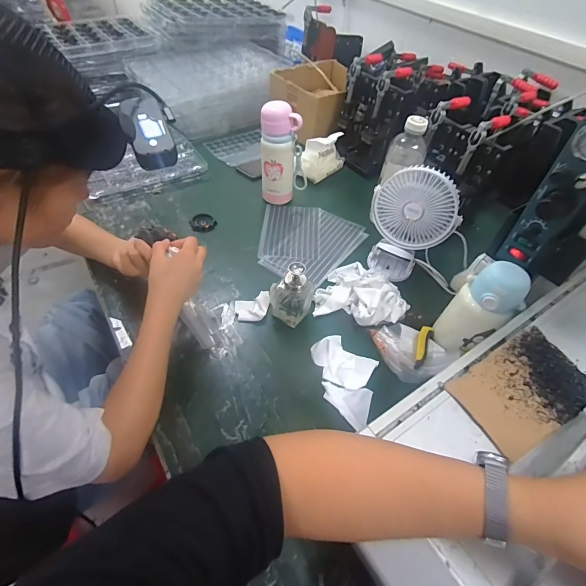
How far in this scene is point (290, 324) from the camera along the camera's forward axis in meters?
0.606

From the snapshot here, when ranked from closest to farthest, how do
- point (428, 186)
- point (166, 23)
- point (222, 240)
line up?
point (428, 186)
point (222, 240)
point (166, 23)

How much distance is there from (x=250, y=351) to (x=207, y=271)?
0.660ft

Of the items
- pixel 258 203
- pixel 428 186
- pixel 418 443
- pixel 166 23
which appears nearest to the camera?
pixel 418 443

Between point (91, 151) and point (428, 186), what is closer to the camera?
point (91, 151)

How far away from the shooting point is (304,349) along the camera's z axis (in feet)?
1.884

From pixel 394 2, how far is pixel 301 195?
82.0 centimetres

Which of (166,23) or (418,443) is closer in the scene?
(418,443)

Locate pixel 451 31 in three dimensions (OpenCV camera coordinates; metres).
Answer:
(0.480, -0.790, 1.032)

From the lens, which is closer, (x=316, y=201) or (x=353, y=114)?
(x=316, y=201)

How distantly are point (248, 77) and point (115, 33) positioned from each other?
1.543 ft

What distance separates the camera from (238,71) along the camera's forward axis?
1.070 meters

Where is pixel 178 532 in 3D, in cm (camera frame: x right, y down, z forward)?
(-7.5, 15.7, 22.4)

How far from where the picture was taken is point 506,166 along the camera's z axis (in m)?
0.866

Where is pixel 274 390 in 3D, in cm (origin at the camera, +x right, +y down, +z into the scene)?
(-2.8, 15.0, 52.8)

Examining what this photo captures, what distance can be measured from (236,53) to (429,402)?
4.098 ft

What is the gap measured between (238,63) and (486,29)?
2.404 ft

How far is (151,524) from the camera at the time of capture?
0.220 m

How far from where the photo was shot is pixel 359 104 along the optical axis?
0.956 metres

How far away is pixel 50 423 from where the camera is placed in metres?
0.366

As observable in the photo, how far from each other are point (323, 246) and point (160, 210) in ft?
1.273

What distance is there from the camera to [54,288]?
1.650 m

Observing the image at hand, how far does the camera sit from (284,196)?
0.807 m
